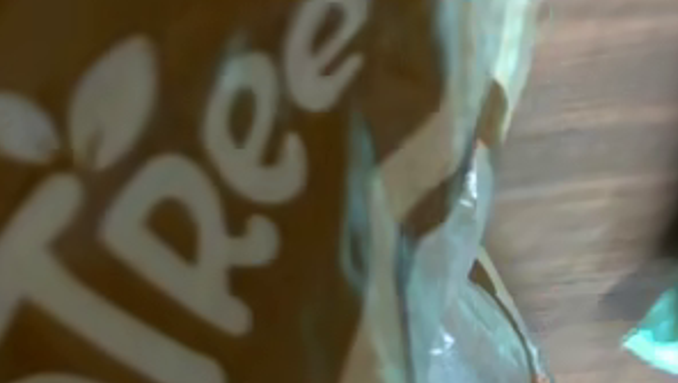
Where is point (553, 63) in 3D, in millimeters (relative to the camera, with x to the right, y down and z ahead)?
(49, -29, 182)

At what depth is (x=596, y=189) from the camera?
0.644 ft

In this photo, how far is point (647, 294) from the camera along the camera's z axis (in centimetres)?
21.1

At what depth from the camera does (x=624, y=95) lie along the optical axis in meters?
0.19

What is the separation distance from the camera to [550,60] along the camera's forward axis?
182 mm

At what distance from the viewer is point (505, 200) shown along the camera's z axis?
0.19 meters

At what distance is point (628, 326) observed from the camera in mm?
214

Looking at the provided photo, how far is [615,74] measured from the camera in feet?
0.61

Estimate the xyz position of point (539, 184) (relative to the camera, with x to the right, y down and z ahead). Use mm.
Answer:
(50, -1, 194)

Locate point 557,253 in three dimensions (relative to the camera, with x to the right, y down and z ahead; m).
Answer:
(0.057, 0.017, 0.202)

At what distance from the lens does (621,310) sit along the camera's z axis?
212 mm

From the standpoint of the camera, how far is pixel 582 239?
0.661 feet
